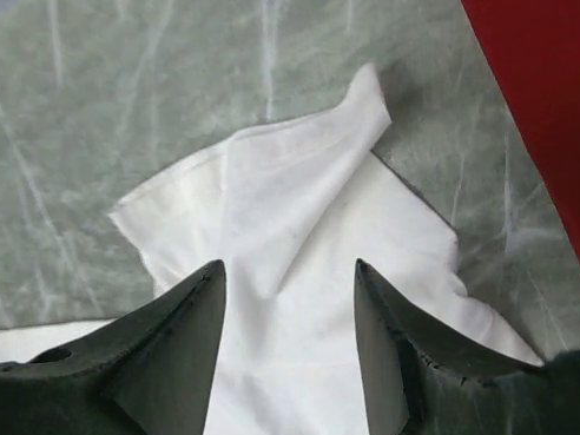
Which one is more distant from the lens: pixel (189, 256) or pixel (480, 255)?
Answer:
pixel (189, 256)
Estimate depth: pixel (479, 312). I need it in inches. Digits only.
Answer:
8.3
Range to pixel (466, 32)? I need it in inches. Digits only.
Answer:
7.5
